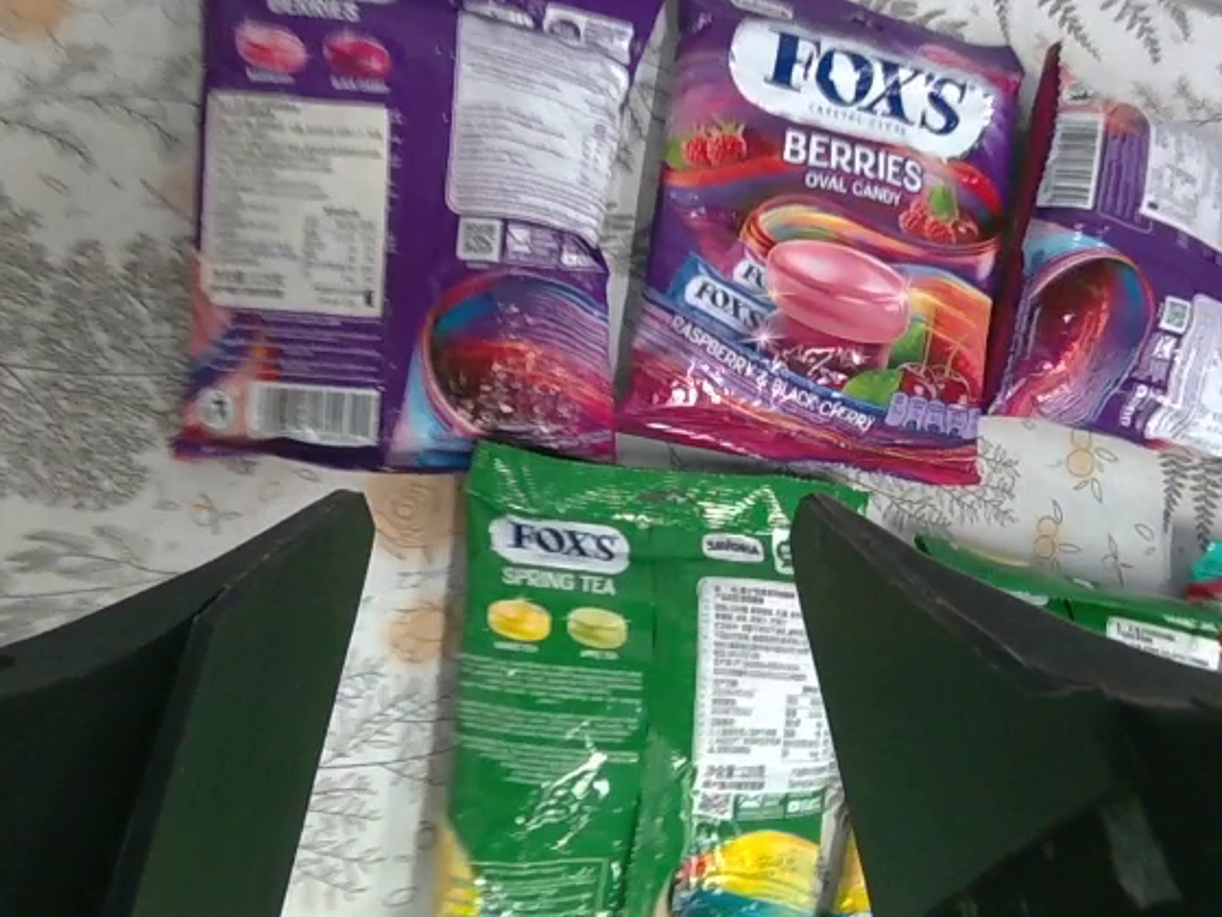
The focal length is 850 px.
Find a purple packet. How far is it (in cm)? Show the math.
Position in the image: (1153, 313)
Opposite edges: (1141, 441), (1188, 126)
Apparent size = √((1188 − 1141)² + (441 − 126)²) = 318 px
Actual size ≈ 12.2 cm
Depth = focal length × actual size ÷ apparent size = 850 × 12.2 ÷ 318 = 32.6 cm
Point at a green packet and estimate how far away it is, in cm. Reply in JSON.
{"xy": [590, 717], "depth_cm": 24.9}
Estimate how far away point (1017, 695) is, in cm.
7.3
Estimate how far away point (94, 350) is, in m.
0.248
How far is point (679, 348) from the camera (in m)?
0.270
